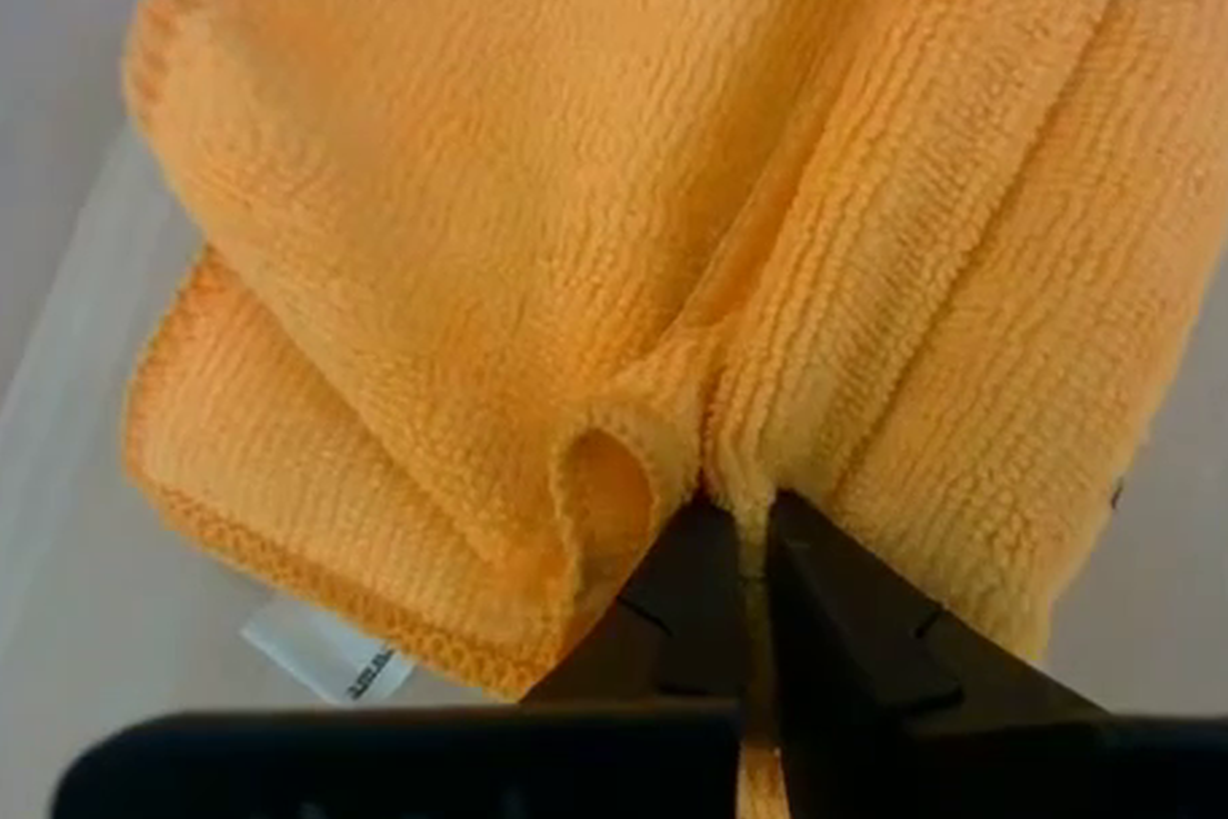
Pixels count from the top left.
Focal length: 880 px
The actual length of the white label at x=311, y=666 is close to 2 centimeters.
